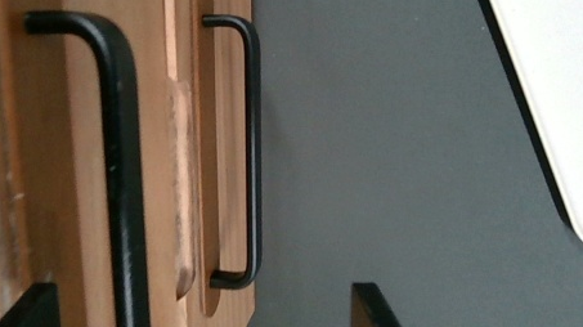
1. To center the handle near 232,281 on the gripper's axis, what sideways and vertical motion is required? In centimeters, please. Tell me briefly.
It's 0.9 cm right and 6.5 cm down.
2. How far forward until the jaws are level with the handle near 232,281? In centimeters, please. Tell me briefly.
Approximately 14.5 cm.
